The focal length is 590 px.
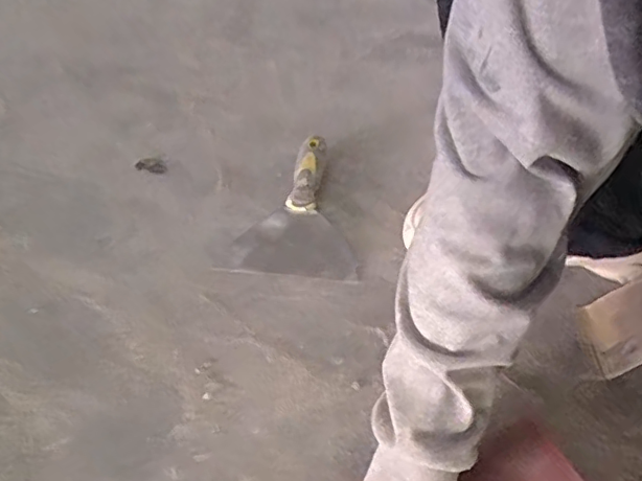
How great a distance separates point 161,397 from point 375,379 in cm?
18.6

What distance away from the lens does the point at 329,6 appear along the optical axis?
981 mm

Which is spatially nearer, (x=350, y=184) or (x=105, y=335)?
(x=105, y=335)

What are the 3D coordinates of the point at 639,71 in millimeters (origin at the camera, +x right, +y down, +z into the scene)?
(121, -63, 225)

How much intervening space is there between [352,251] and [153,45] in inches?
16.93

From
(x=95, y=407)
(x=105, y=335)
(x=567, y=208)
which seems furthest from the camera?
(x=105, y=335)

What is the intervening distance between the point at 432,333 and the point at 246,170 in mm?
417

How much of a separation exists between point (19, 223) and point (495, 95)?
532 millimetres

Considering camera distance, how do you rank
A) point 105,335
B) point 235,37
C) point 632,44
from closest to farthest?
point 632,44 → point 105,335 → point 235,37

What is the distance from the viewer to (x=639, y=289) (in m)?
0.52

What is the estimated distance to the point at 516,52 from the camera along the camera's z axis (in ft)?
0.89

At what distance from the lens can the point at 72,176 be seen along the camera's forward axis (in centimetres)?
69.8

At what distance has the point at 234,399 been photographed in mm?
502

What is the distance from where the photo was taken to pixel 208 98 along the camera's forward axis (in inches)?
31.32

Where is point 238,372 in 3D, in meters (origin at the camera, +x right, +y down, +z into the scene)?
(-0.072, 0.120, 0.523)

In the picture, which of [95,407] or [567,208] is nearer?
[567,208]

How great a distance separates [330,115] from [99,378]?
1.395ft

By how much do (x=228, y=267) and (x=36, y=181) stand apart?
0.820 ft

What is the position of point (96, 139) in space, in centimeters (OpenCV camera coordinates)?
(-25.7, -11.2, 73.4)

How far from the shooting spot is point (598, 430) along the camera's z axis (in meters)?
0.47

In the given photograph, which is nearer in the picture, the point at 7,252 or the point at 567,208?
the point at 567,208

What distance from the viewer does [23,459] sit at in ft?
1.55

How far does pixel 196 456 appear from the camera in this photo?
46.6 cm
